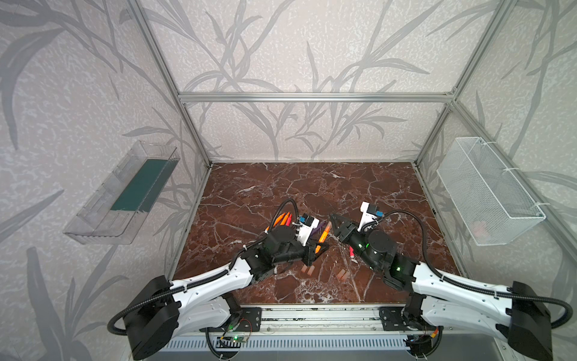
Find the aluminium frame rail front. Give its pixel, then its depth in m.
(276, 320), 0.761 m
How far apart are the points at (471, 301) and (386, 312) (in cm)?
36.1
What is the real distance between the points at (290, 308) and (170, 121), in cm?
89.8
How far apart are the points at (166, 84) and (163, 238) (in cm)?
62.4
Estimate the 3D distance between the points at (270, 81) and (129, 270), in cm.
85.9
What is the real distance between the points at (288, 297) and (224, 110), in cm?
84.4
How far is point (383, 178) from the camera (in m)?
1.17
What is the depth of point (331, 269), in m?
0.87
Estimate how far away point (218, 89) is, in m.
0.96
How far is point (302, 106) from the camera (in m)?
1.03
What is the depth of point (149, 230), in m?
0.82
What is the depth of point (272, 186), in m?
1.13
